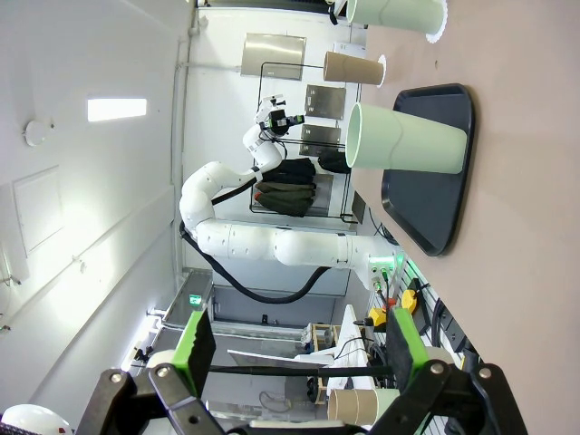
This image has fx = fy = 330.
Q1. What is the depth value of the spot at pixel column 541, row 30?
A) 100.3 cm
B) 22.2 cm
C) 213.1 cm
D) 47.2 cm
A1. B)

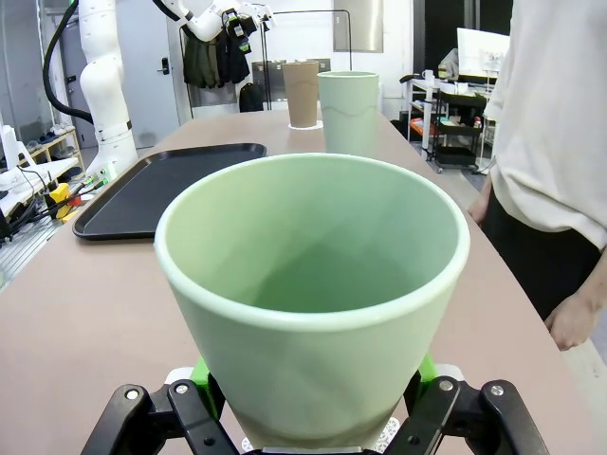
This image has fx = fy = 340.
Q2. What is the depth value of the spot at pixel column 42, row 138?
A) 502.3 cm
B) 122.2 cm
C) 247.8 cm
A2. C)

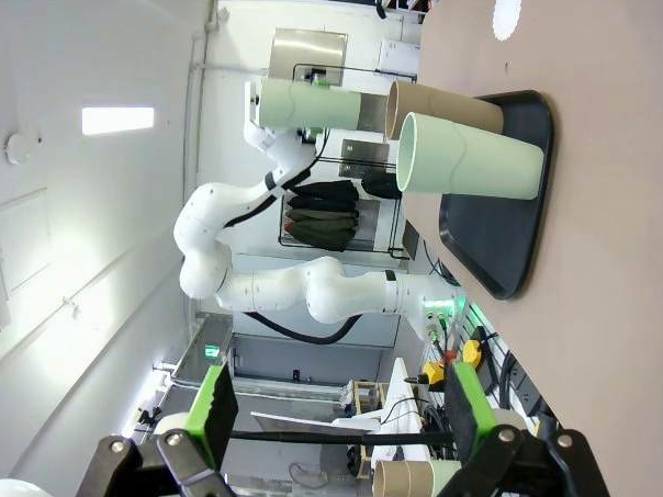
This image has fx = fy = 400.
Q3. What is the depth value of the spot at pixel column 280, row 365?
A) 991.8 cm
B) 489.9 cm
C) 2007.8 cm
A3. B)

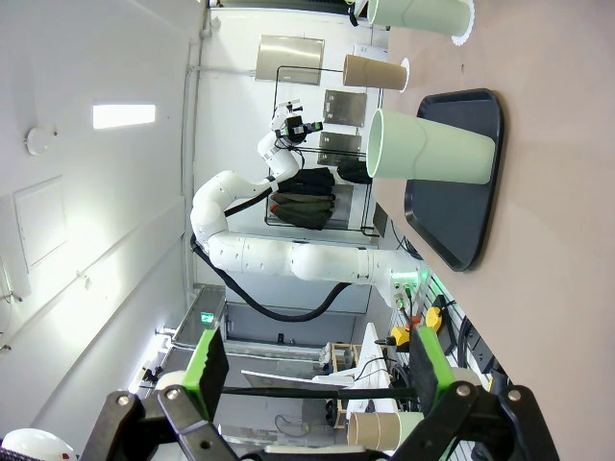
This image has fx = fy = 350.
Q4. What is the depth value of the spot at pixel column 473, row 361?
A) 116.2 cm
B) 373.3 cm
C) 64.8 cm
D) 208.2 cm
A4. C)

